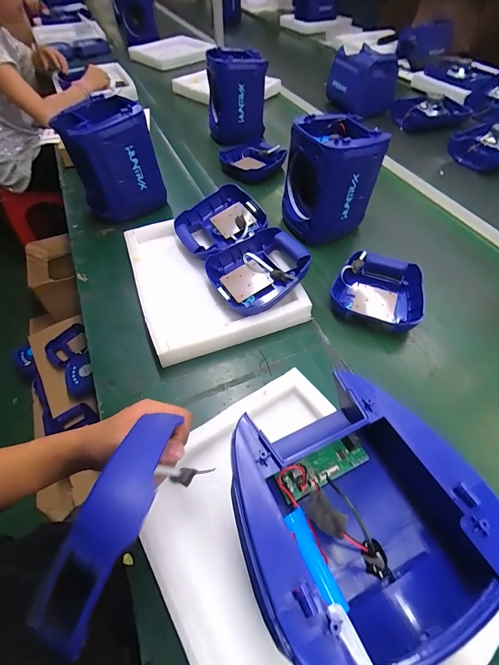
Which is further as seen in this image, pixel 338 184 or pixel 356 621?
pixel 338 184

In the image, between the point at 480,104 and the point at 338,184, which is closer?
the point at 338,184

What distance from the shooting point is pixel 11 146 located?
50.86 inches

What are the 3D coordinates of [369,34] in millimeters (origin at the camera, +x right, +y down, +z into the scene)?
(656, -1635, 1766)

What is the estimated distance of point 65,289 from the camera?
4.723 feet

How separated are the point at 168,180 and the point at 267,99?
716mm

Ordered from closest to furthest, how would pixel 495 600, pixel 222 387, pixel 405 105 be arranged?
pixel 495 600
pixel 222 387
pixel 405 105

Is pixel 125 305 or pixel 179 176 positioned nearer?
pixel 125 305

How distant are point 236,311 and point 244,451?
343 mm

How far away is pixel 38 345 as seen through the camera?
1379 mm

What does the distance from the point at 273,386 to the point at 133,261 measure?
403 millimetres

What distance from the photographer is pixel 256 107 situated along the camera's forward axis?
40.60 inches

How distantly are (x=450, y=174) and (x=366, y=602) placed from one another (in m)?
1.135

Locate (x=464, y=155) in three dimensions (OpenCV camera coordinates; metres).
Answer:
(0.655, -0.538, 0.980)

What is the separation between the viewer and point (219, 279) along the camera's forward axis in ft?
2.053

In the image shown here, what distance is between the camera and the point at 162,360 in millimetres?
538

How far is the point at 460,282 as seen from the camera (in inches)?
29.25

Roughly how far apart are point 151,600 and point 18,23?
6.316 ft

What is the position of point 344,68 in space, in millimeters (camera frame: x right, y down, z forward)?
(357, -996, 1213)

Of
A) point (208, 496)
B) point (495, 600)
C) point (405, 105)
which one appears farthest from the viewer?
point (405, 105)

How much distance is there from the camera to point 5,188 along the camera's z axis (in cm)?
143.5

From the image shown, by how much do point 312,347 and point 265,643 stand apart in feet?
1.293

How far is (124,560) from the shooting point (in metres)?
0.390
